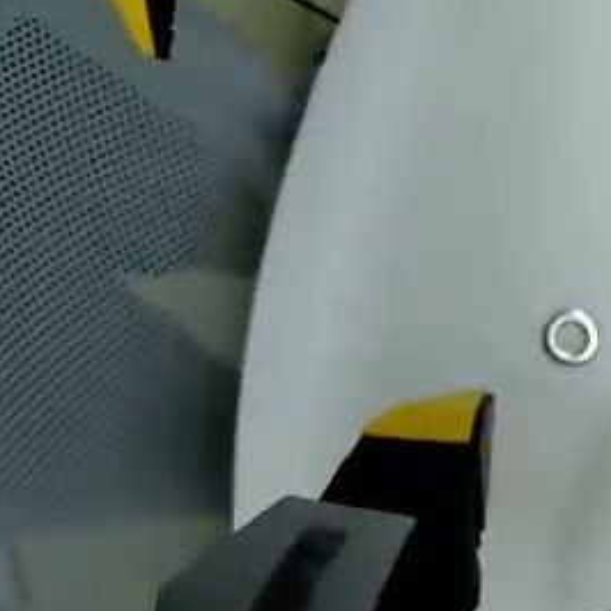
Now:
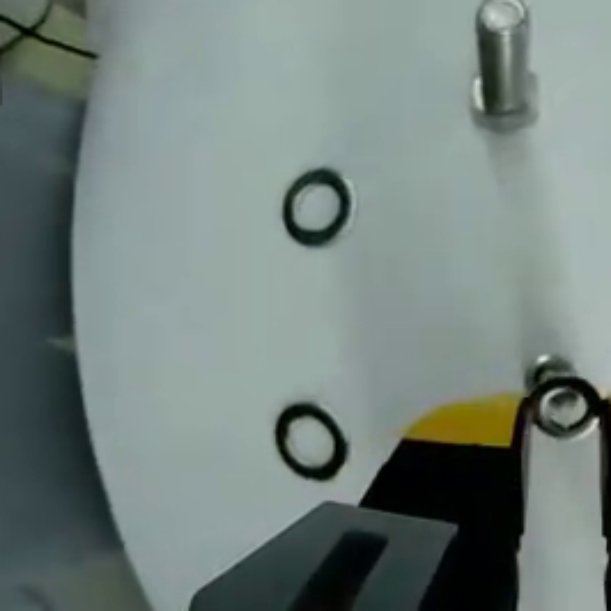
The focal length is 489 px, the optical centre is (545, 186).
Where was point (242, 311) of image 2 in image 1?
[565, 504]
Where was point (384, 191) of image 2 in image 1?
out of view
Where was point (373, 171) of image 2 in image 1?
out of view
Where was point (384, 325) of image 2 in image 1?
out of view
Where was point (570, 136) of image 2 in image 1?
out of view
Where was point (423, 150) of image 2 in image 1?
out of view
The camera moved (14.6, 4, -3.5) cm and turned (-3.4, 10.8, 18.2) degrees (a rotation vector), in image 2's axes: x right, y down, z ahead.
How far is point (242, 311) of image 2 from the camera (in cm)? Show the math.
In image 1: (565, 504)
Lens distortion: too large to triangulate
Depth by eye ≈ 18.1 cm
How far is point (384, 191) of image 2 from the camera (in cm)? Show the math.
In image 1: out of view, so can't triangulate
Depth by eye ≈ 20.4 cm
